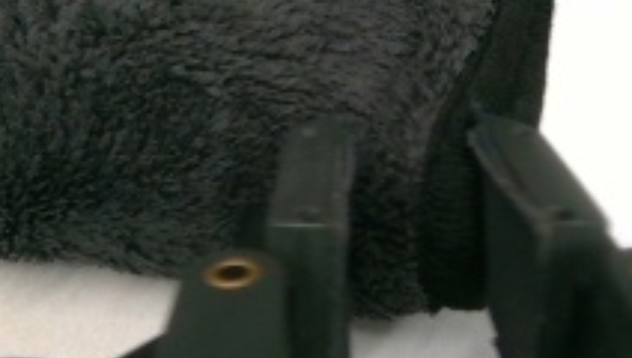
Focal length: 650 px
Give me the range from the camera to point (x=511, y=96). Answer: 9.9 cm.
Guess how far point (x=403, y=58) is from the lens. Answer: 10.7 cm.
What's the straight distance from point (x=403, y=58) over to point (x=129, y=296)? Answer: 6.1 cm.
Compare the depth of point (x=544, y=16) and point (x=242, y=171); which is closer to the camera? Answer: Point (x=242, y=171).
For this image, determine the depth of point (x=219, y=40). Answer: 10.7 cm.
Point (x=129, y=296) — depth? Answer: 11.2 cm.
depth from camera for point (x=499, y=111) Answer: 9.5 cm.
Kindly provide the distance between point (x=544, y=16) and point (x=511, y=96). Answer: 2.4 cm.
